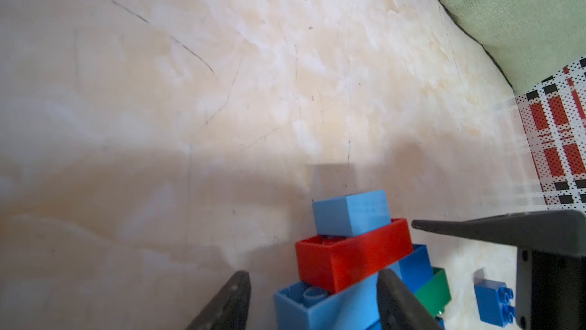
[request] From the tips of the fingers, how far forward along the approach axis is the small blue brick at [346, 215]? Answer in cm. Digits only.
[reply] 2.6
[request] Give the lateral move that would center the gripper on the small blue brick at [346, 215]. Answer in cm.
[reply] right: 1.8
